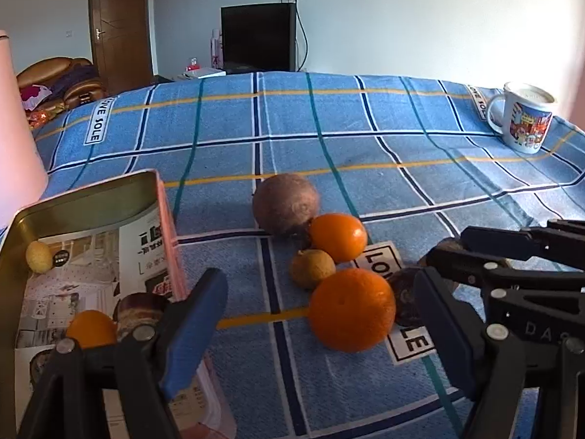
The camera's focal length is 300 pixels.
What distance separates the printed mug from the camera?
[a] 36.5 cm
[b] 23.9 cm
a
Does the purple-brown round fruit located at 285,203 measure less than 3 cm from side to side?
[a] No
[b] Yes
a
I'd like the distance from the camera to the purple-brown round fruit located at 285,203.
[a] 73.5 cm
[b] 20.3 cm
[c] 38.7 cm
b
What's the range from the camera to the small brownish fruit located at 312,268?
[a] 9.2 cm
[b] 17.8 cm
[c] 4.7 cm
b
